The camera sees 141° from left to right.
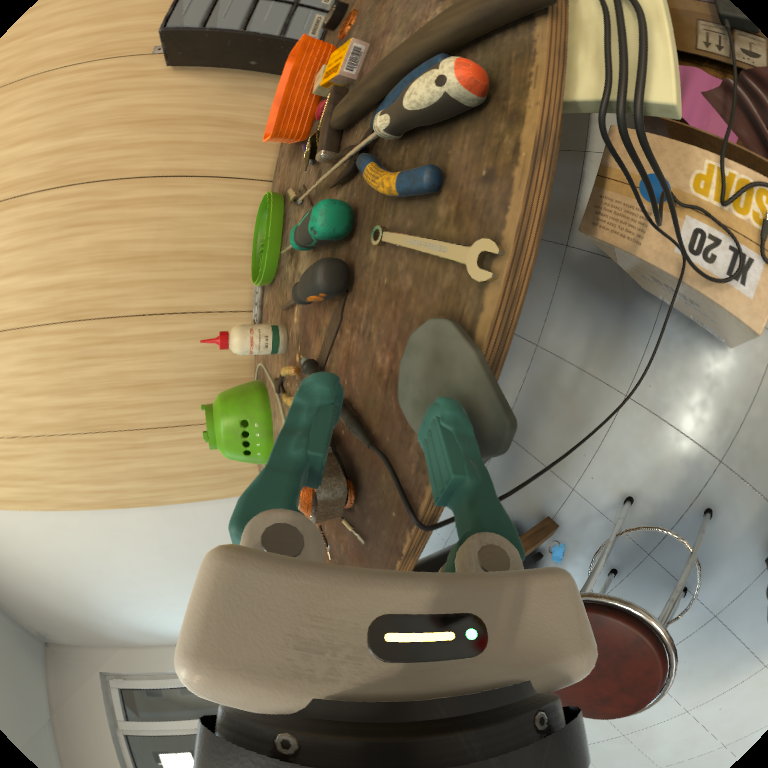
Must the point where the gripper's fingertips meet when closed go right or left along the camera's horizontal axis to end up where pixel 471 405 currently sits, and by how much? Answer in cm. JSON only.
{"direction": "right", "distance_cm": 3.8}

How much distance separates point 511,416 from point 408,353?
0.226 ft

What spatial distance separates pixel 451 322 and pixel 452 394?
0.107ft

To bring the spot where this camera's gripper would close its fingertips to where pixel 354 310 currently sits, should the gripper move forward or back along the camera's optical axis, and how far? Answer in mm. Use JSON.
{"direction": "forward", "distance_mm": 109}

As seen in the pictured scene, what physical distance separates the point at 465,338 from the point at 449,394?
0.03m

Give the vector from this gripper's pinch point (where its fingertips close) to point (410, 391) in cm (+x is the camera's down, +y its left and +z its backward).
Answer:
(-0.6, -1.5, -4.3)

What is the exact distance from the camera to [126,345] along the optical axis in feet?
1.77

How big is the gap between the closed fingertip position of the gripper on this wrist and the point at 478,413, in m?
0.04

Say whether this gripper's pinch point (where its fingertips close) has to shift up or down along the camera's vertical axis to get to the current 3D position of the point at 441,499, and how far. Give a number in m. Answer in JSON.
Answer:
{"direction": "down", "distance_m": 0.027}

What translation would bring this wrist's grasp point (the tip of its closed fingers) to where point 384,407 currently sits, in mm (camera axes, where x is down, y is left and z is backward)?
(5, -1, -80)

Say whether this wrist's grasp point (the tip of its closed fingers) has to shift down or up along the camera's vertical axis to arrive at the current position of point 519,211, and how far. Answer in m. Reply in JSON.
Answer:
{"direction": "up", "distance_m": 0.079}

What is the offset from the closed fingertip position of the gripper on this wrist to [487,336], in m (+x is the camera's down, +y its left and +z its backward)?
(-0.030, -0.045, -0.004)

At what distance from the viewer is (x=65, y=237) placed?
35.2 cm

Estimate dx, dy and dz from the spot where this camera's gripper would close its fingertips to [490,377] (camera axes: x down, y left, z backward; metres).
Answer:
(-0.013, -0.044, 0.001)

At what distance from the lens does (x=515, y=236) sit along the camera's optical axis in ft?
0.35

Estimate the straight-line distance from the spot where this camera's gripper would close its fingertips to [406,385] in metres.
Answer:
0.05

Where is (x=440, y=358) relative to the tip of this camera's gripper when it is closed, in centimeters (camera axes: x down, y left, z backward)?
(-2.2, -2.7, -2.0)

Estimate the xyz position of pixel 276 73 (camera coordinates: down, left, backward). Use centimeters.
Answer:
(-65.8, 22.8, -39.5)

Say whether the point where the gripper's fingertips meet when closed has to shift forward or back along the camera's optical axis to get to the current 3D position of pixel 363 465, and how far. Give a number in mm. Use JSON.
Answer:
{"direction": "forward", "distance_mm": 113}

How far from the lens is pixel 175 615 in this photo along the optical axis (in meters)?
1.06
